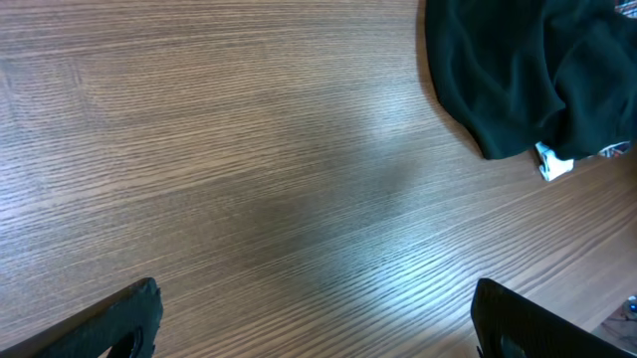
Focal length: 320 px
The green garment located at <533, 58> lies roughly 34.2 cm from the fingertips.
